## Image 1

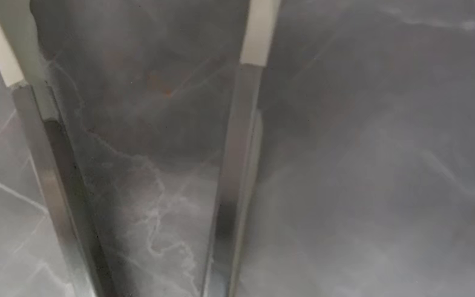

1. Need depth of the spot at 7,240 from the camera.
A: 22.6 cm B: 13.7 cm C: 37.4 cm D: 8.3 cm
B
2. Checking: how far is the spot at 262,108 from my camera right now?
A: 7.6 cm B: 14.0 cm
B
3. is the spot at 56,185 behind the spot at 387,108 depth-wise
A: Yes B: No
B
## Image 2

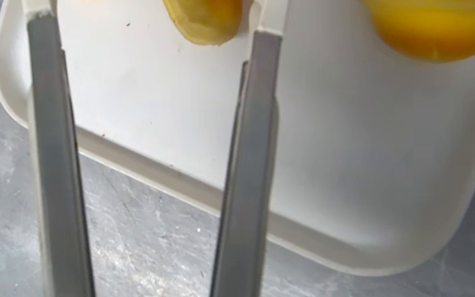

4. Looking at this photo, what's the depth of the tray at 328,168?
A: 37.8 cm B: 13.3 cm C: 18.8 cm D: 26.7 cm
C
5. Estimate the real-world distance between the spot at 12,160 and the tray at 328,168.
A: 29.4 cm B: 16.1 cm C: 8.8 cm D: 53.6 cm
B
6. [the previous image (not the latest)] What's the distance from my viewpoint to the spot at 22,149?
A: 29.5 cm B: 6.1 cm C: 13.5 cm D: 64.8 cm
C
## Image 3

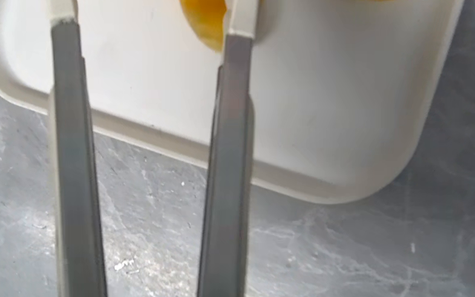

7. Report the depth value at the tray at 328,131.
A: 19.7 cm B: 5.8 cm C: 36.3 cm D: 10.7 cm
A
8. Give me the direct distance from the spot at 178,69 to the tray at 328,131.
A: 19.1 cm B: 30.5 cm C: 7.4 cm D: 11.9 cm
C
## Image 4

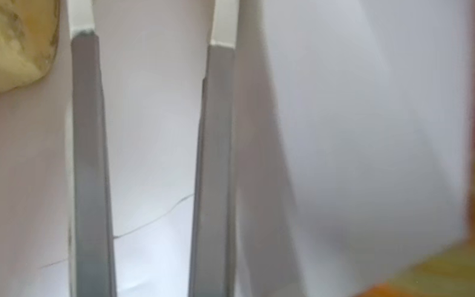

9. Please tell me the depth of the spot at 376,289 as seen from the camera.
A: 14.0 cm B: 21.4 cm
A
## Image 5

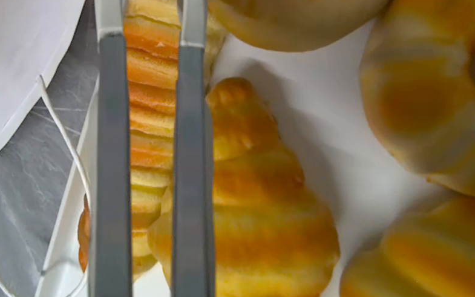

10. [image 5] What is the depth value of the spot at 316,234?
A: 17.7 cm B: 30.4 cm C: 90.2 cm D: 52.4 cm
A
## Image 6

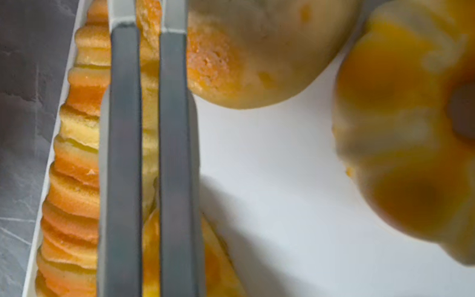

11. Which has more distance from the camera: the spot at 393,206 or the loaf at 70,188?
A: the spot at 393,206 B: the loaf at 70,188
B
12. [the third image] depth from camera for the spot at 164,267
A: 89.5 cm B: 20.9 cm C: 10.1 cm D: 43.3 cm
B
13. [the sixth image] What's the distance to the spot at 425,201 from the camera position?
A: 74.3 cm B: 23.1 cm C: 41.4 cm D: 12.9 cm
D
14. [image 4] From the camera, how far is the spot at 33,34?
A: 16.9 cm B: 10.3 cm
A
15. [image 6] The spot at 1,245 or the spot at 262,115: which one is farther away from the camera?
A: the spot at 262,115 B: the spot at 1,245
B
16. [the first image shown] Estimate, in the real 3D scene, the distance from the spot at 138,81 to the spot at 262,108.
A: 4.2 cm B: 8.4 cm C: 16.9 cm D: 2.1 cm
A
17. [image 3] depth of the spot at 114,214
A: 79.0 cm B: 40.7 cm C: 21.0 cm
C
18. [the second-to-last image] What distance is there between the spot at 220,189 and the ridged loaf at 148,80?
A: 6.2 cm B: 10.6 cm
A
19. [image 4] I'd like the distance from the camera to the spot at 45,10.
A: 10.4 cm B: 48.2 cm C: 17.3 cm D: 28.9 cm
C
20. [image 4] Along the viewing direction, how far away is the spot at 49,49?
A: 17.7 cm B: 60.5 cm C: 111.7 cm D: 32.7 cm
A
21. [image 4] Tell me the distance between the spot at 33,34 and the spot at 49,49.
1.1 cm
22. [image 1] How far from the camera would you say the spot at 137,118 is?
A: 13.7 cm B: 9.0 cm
A
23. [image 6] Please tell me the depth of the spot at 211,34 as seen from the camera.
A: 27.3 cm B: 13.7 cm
B
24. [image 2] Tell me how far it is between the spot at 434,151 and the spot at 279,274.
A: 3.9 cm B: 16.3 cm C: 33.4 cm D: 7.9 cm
D
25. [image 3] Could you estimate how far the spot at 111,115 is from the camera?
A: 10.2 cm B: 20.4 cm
B
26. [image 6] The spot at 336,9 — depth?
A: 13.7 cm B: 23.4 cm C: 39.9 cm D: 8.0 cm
A
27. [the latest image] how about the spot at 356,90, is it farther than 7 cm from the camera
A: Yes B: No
A
